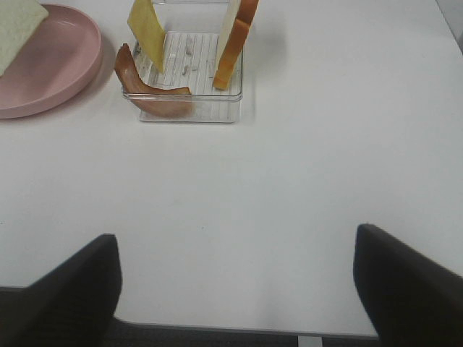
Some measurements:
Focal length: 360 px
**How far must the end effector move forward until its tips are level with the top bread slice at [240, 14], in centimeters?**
30 centimeters or so.

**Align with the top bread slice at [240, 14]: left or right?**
Should be right.

